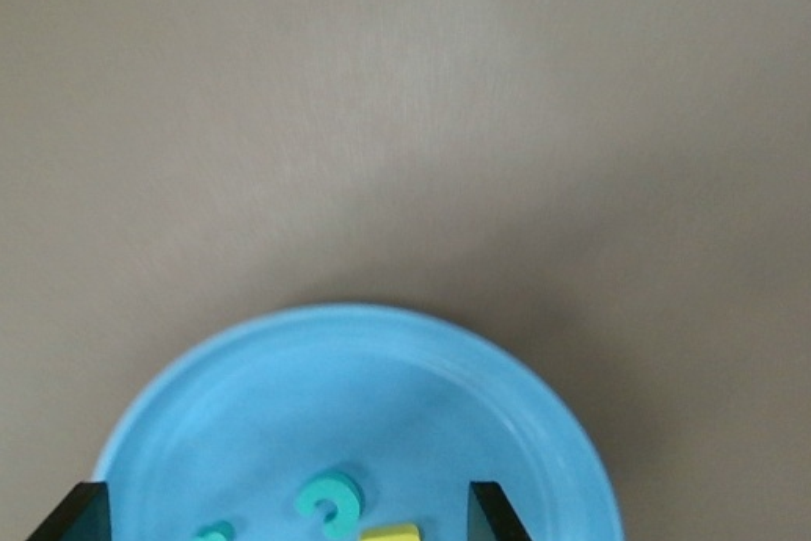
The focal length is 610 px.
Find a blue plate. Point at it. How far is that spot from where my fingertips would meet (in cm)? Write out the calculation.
Where the fingertips would meet: pixel (291, 493), depth ≈ 16.4 cm
Blue plate: pixel (389, 397), depth ≈ 23.3 cm
Ahead = object depth - fingertip depth = 23.3 - 16.4 = 6.9 cm
Right of the fingertips ≈ 3.3 cm
Down from the fingertips ≈ -1.1 cm
Straight-line distance = √(ahead² + right² + down²) = √(6.9² + 3.3² + (-1.1)²) = 7.7 cm
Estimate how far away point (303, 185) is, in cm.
23.3
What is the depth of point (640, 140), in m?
0.224
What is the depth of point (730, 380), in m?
0.229
